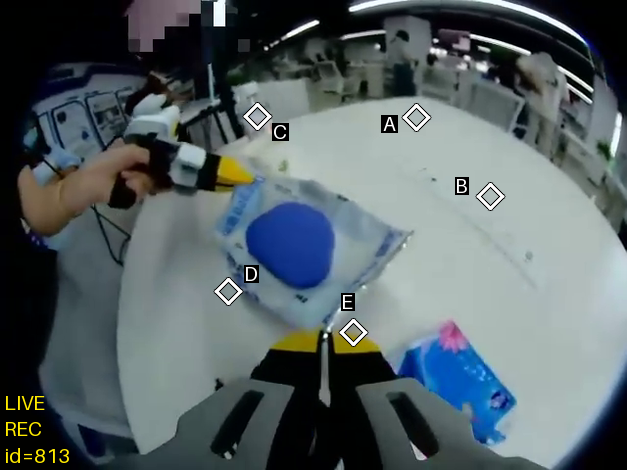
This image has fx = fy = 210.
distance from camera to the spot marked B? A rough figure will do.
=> 261 mm
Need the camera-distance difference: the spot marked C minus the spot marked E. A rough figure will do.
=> 124 mm
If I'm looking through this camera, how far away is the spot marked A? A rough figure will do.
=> 521 mm
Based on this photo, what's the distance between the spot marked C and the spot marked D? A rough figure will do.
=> 283 mm
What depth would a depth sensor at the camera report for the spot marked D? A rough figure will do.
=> 219 mm
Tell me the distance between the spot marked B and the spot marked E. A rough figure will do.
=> 311 mm
